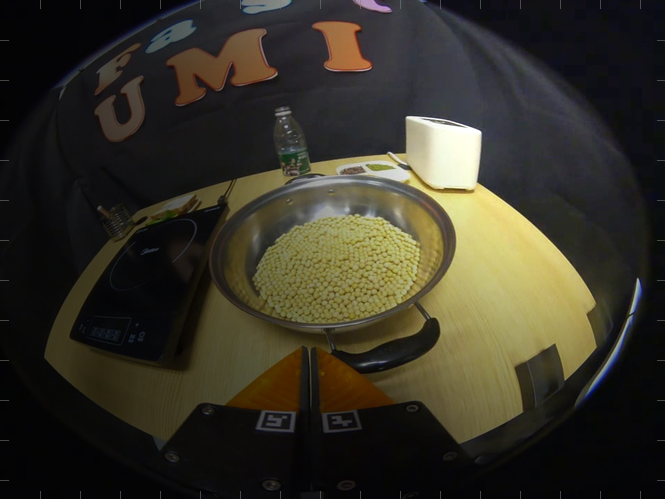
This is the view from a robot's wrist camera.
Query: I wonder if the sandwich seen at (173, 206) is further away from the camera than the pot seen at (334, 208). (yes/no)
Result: Yes.
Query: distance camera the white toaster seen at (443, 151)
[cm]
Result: About 34.7 cm.
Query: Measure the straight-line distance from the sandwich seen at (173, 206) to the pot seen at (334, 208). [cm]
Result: About 40.5 cm.
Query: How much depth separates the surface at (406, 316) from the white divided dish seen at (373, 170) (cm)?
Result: About 31.5 cm.
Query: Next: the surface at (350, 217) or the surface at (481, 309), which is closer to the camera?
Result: The surface at (481, 309).
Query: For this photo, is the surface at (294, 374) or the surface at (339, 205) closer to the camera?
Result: The surface at (294, 374).
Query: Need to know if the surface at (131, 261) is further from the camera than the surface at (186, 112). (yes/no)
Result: No.
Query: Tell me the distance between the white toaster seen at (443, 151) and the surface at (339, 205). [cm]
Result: About 24.7 cm.
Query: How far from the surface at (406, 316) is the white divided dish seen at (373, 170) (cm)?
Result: About 43.1 cm.
